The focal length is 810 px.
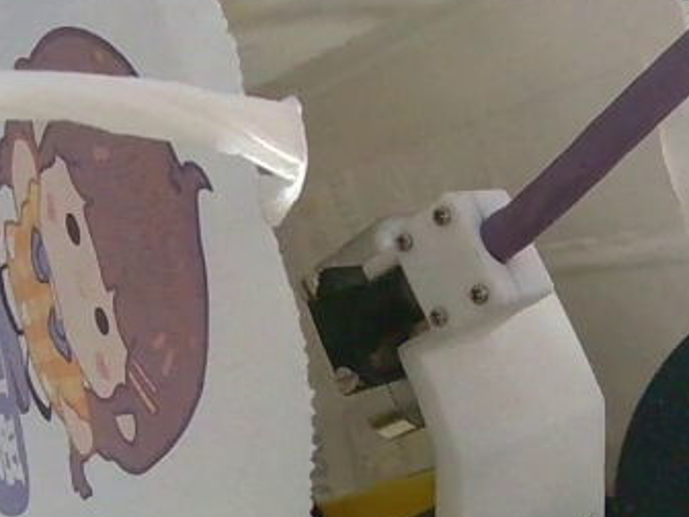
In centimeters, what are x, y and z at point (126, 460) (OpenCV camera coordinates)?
(-3.7, 3.4, 13.3)

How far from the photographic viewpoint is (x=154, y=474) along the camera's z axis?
12.7 cm

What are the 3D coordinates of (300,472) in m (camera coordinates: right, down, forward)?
(-0.006, 0.028, 0.102)

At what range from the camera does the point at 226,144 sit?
0.095m

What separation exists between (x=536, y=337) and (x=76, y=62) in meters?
0.090

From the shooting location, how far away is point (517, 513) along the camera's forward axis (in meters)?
0.145

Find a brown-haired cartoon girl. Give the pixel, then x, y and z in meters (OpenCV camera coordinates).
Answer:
[83,296], at (-0.045, 0.007, 0.137)

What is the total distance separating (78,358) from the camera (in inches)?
5.57

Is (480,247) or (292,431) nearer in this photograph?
(292,431)

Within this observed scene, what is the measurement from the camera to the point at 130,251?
12.3 cm

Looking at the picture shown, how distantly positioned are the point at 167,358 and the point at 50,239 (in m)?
0.040

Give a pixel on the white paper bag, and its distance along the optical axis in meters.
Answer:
(93, 214), 0.129 meters

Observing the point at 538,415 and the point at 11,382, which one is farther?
the point at 11,382

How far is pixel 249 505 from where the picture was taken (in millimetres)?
109

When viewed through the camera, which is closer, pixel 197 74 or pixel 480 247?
pixel 197 74

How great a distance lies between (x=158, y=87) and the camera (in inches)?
3.69

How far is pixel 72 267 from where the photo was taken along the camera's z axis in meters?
0.138

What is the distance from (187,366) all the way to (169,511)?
2.7 cm
